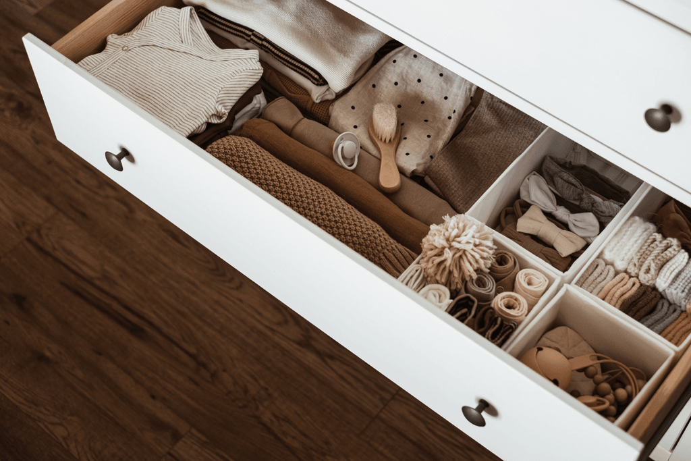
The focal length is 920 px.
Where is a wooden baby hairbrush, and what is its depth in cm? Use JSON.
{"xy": [386, 144], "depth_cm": 111.6}
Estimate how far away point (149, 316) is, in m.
1.283
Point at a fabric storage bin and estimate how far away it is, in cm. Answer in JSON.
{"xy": [534, 163], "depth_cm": 109.9}
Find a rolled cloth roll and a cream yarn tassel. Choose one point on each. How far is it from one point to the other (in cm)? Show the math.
Rolled cloth roll: pixel (312, 202), depth ≈ 103.3 cm
Cream yarn tassel: pixel (456, 252), depth ≈ 94.6 cm
Difference in the image plane ≈ 16.0 cm
Depth difference = 103.3 - 94.6 = 8.7 cm
Total distance = √(difference in the image plane² + depth difference²) = √(16.0² + 8.7²) = 18.2 cm
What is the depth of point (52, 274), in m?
1.310
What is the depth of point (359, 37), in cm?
116.4
